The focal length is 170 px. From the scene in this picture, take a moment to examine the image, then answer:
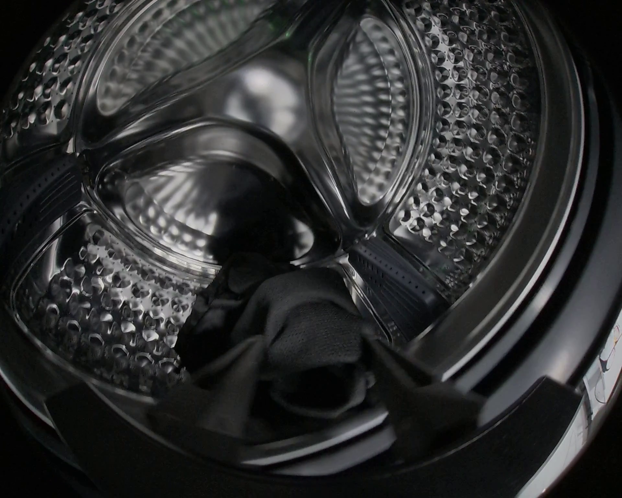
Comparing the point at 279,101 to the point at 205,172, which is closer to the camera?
the point at 279,101

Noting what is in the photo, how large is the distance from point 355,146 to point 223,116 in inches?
6.17

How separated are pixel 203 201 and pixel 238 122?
0.308 ft

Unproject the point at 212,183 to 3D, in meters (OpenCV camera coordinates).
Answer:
(-0.108, -0.072, 0.163)

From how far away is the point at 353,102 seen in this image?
0.153 m

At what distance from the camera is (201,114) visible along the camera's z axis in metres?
0.118

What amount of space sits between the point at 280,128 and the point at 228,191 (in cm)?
8.7

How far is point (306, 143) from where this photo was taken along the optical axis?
163mm

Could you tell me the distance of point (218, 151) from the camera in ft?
0.480

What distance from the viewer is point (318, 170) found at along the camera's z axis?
187mm

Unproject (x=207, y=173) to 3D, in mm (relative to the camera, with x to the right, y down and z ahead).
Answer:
(-112, -81, 156)

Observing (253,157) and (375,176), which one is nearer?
(253,157)

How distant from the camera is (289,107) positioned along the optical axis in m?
0.135

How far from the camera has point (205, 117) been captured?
121mm

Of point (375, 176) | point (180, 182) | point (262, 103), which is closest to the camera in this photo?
point (262, 103)

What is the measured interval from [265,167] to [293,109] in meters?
0.067

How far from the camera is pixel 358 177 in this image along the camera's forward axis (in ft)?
0.717
